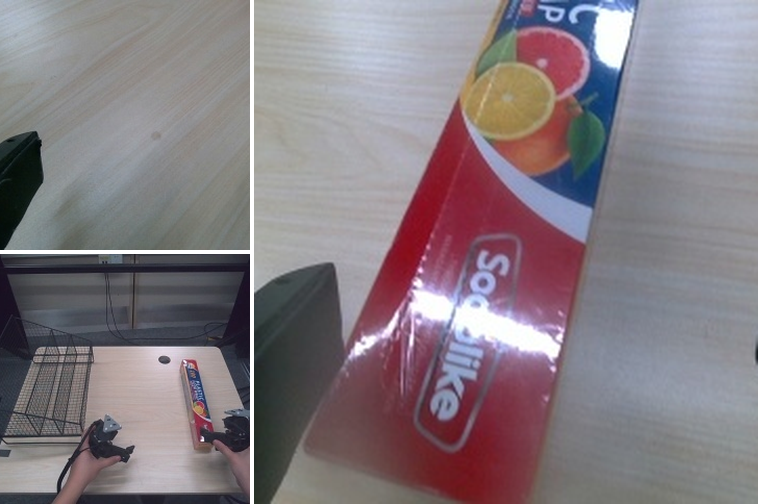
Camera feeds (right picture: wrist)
Looking at this photo, what's the depth of the box at <484, 273>, in cm? Round it. Don't use digits.
eleven centimetres
Find the distance between the point at <660, 406> and the camera. Answer in cm. Round it. Don't use digits.
fifteen centimetres
Tell me the distance from the viewpoint to the point at <691, 58>. Answer in cm. Round it. Don't use digits.
twenty-two centimetres
Estimate, in the real 3D scene, the distance from the box at <484, 273> to the point at <691, 58>. Answer in cm. Round it. Don't use digits.
seventeen centimetres
